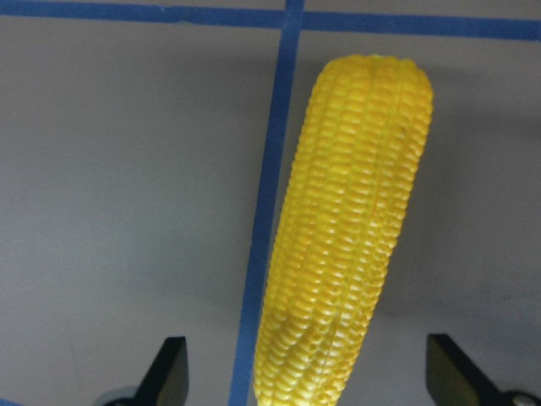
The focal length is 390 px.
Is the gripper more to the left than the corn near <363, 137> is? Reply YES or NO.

YES

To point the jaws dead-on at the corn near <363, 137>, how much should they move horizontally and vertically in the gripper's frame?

Move the gripper 2.4 cm to the right and 8.4 cm up.

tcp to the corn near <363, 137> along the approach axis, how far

That'd be 0.5 cm.

